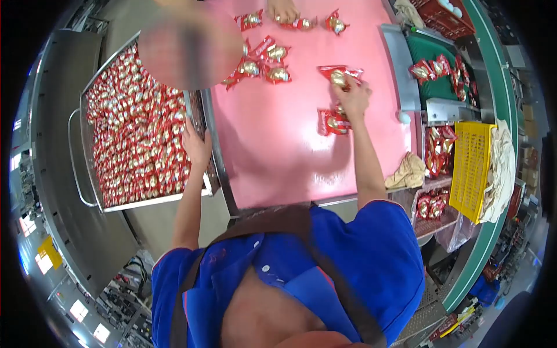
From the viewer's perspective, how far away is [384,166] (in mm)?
616

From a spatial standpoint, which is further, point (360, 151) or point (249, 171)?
point (249, 171)

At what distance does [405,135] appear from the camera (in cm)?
56.6

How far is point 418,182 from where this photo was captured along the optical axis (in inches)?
23.10

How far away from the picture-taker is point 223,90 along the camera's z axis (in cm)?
54.2

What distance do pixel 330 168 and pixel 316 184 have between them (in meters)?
0.08

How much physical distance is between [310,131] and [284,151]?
0.11 m

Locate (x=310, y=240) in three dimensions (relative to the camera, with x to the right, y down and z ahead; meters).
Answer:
(0.039, 0.088, 0.236)

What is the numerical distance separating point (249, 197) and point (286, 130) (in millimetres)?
282

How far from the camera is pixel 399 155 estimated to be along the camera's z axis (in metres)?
0.59

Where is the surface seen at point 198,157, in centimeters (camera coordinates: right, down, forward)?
(-24.6, -5.9, 47.7)

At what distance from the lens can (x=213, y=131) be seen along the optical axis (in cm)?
58.8

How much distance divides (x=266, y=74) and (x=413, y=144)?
2.052 ft

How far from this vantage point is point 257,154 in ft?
1.98

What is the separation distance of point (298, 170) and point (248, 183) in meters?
0.19

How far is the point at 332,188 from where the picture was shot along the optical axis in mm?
641

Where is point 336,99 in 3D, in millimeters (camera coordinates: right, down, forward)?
(174, -248, 515)

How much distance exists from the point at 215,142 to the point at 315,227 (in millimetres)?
487

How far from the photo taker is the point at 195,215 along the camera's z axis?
0.43 meters
